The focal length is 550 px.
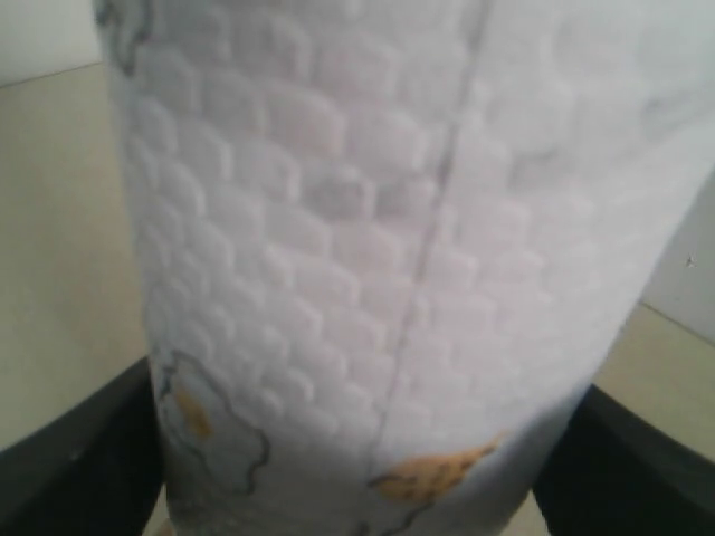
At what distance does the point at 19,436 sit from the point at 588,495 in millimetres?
288

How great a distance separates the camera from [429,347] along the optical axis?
6.1 cm

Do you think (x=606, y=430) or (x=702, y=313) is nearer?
(x=606, y=430)

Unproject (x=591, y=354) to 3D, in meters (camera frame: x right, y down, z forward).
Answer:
(0.031, 0.014, 0.072)

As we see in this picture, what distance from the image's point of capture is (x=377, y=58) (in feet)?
0.153

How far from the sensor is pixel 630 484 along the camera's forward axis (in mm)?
75

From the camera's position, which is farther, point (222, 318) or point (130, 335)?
point (130, 335)

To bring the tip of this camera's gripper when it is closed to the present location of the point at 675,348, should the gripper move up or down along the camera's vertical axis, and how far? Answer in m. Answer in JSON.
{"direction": "down", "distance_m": 0.035}

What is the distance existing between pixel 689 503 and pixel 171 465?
0.238 feet

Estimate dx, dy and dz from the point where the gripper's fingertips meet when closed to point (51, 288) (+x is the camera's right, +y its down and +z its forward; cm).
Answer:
(-19.2, -0.4, 23.3)

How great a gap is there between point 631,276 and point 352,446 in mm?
40

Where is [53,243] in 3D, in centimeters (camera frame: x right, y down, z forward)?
(-20.9, -0.1, 38.4)

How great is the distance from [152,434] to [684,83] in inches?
3.52

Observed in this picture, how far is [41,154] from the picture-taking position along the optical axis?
464mm

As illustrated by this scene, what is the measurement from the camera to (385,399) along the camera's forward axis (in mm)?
65

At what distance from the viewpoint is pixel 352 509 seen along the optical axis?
0.245 ft

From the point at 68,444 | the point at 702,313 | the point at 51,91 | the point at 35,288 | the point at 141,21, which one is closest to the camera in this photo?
the point at 141,21

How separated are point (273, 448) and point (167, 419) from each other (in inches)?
0.76

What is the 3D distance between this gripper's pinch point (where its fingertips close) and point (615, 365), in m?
0.279

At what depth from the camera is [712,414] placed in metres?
0.322

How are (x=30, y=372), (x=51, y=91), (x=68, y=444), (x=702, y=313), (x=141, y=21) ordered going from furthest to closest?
(x=51, y=91), (x=702, y=313), (x=30, y=372), (x=68, y=444), (x=141, y=21)

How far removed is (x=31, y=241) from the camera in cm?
38.4

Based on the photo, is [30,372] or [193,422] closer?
[193,422]

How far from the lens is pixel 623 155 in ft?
0.173

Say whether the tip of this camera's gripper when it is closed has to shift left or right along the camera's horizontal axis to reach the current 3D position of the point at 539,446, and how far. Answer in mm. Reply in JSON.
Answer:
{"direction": "right", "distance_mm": 27}

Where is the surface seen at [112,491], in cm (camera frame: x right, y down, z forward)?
(-3.5, 3.6, 8.1)
